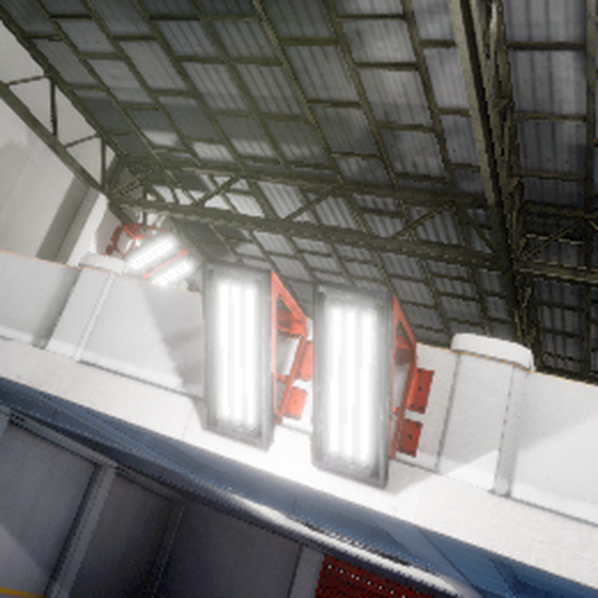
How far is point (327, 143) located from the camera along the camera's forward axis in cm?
1195

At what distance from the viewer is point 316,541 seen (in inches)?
584

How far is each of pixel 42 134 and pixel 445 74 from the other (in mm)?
6977

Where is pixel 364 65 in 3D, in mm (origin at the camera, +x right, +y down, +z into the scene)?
(864, -3129, 9630)

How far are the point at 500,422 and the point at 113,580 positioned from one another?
44.8 ft

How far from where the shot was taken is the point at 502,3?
8048 millimetres

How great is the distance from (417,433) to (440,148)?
566 centimetres

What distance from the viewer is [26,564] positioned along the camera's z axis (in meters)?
14.6

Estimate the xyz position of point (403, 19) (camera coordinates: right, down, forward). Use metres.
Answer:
(1.24, -3.34, 8.58)

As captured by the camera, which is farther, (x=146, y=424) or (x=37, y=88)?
(x=37, y=88)

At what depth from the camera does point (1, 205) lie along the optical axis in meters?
11.8

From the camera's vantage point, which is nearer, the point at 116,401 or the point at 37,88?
the point at 116,401

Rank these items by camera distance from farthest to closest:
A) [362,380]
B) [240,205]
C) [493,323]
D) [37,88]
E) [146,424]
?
[493,323]
[240,205]
[37,88]
[146,424]
[362,380]

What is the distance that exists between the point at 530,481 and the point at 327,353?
1.74m

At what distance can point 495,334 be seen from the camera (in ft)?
58.4

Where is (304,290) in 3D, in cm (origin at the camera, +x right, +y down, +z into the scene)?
(5, -34, 1917)

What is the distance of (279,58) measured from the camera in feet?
33.1

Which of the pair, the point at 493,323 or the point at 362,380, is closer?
the point at 362,380

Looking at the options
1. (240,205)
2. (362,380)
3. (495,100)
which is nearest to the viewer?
(362,380)

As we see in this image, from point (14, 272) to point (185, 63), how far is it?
4384mm

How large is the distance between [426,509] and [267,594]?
13.2 meters

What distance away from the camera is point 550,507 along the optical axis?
20.4 feet

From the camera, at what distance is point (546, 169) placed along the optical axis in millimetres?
10949
